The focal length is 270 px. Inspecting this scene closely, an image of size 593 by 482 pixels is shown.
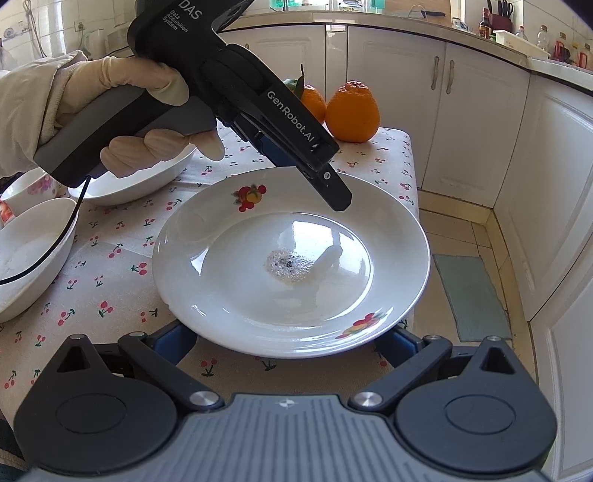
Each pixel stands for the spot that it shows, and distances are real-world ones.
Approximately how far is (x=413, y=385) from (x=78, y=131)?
0.178m

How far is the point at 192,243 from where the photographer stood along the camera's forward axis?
162mm

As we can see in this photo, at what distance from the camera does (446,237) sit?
1.056m

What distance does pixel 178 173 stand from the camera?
283mm

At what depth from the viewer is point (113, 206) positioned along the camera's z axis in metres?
0.267

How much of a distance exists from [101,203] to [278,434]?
29.1cm

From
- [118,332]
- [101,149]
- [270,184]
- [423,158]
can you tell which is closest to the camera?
[101,149]

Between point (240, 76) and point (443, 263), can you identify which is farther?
point (443, 263)

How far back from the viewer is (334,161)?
0.334 m

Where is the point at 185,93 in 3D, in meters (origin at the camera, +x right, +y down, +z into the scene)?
(-0.052, -0.071, 0.111)

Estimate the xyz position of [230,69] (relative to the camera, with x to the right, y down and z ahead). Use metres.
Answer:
(-0.027, -0.072, 0.098)

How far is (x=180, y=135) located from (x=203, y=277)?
0.267 feet

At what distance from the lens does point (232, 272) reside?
161 millimetres

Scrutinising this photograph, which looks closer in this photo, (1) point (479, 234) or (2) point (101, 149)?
(2) point (101, 149)

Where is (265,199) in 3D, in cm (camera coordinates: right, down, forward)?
(-2.2, -3.0, 19.7)

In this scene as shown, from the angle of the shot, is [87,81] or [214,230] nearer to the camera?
[87,81]

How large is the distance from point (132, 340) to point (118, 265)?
155mm

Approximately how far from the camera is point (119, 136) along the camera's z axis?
11.4 centimetres

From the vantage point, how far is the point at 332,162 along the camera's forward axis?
33.2cm

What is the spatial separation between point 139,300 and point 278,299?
4.03 inches

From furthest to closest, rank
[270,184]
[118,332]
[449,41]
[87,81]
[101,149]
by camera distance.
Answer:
1. [449,41]
2. [270,184]
3. [118,332]
4. [101,149]
5. [87,81]

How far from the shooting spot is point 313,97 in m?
0.373

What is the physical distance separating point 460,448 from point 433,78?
115.2 cm
